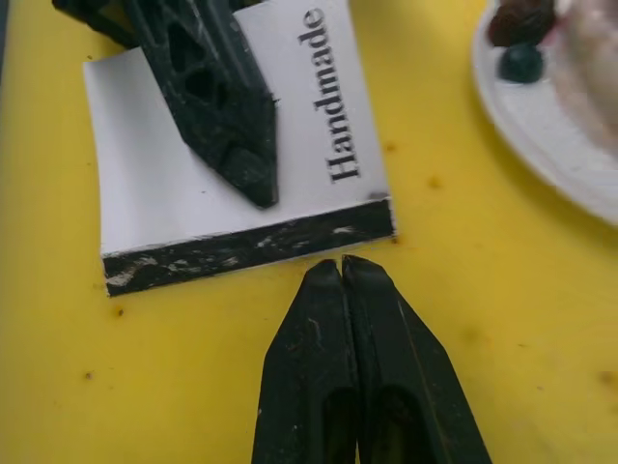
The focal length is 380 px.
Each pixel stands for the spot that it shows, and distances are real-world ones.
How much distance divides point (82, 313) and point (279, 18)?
104 mm

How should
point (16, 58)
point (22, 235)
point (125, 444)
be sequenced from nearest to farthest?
1. point (125, 444)
2. point (22, 235)
3. point (16, 58)

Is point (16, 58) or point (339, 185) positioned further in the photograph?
point (16, 58)

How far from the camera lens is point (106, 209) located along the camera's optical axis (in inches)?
4.30

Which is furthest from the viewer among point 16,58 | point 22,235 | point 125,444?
point 16,58

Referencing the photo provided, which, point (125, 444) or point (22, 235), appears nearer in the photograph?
point (125, 444)

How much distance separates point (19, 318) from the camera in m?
0.107

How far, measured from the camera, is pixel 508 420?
0.099 metres

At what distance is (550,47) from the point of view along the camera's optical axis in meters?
0.117

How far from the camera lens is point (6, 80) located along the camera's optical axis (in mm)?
138

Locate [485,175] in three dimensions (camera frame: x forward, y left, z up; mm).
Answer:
(125, -59, 18)

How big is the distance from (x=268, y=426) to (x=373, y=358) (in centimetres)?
2.0

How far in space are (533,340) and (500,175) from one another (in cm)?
5.3

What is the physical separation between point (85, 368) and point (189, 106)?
3.09 inches

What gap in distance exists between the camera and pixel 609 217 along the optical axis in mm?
108

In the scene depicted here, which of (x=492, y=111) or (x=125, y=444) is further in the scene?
(x=492, y=111)

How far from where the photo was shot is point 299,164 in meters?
0.110

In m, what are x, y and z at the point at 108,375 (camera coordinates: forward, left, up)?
(0.102, 0.056, -0.040)

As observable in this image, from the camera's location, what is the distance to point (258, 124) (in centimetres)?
10.3

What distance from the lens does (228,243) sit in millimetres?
108

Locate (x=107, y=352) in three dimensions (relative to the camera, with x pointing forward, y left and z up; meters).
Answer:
(0.104, 0.057, -0.035)
